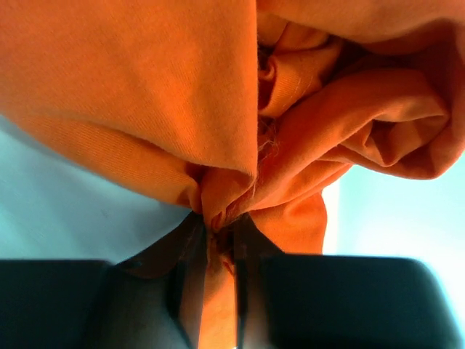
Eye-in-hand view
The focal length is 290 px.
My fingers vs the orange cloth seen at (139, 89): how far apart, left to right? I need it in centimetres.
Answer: Taken left-right from the claw, the orange cloth seen at (139, 89) is located 1.9 centimetres to the left.
